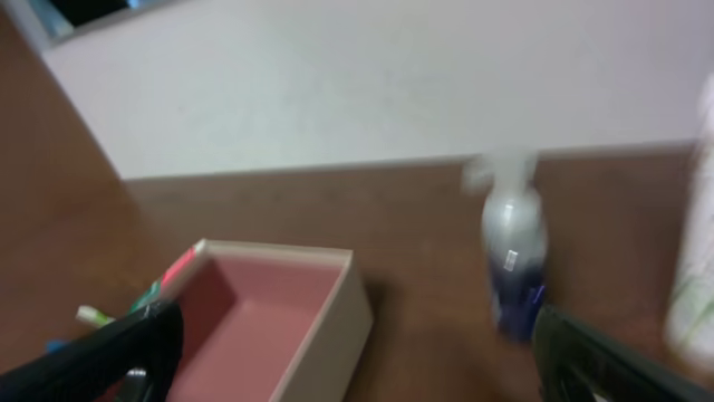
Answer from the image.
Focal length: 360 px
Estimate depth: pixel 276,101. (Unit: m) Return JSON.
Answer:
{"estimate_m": 0.698}
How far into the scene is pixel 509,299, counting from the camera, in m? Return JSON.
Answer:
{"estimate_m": 0.294}
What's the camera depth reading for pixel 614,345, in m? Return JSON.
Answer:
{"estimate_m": 0.070}
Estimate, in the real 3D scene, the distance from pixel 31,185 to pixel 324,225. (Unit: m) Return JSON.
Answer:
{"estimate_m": 0.789}
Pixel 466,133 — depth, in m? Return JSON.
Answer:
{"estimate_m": 0.597}
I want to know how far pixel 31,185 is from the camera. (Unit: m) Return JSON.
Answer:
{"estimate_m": 0.860}
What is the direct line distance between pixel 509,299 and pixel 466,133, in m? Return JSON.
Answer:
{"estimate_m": 0.363}
